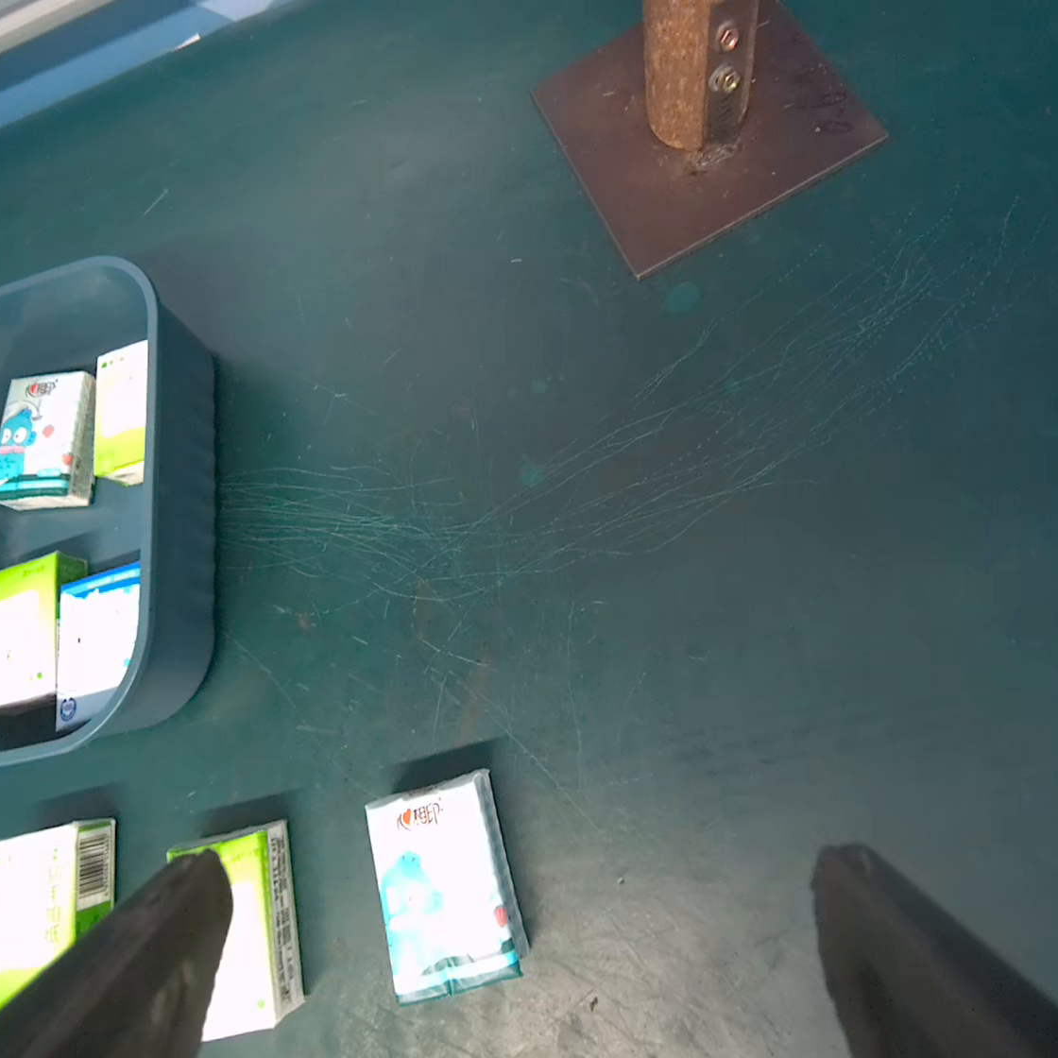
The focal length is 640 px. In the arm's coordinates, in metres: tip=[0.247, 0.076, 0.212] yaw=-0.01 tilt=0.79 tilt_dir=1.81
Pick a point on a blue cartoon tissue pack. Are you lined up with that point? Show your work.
Blue cartoon tissue pack: at (435, 832)
Spot straight below the gripper: (616, 800)
Error right in the picture ≈ -0.077 m
Error up in the picture ≈ -0.012 m
Picture right, in the arm's axes = (cos(yaw), sin(yaw)) = (cos(-0.01), sin(-0.01)) = (1.000, -0.010)
Picture up, in the arm's axes = (-sin(yaw), cos(yaw)) = (0.010, 1.000)
Move = error right × picture right + error up × picture up = -0.077 × (1.000, -0.010) + (-0.012) × (0.010, 1.000) = (-0.077, -0.011) m
New position = tip + move = (0.247, 0.076) + (-0.077, -0.011) = (0.170, 0.065) m
Distance to move = √((-0.077)² + (-0.011)²) = 0.078 m
Lined up (within 0.02 m)? 0.078 ≥ 0.02, so no
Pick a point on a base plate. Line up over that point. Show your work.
Base plate: at (674, 198)
Spot straight below the gripper: (616, 800)
Error right in the picture ≈ 0.045 m
Error up in the picture ≈ 0.295 m
Picture right, in the arm's axes = (cos(yaw), sin(yaw)) = (cos(-0.01), sin(-0.01)) = (1.000, -0.010)
Picture up, in the arm's axes = (-sin(yaw), cos(yaw)) = (0.010, 1.000)
Move = error right × picture right + error up × picture up = 0.045 × (1.000, -0.010) + 0.295 × (0.010, 1.000) = (0.048, 0.295) m
New position = tip + move = (0.247, 0.076) + (0.048, 0.295) = (0.295, 0.371) m
Distance to move = √(0.048² + 0.295²) = 0.299 m
Already lined up (within 0.02 m)? 0.299 ≥ 0.02, so no
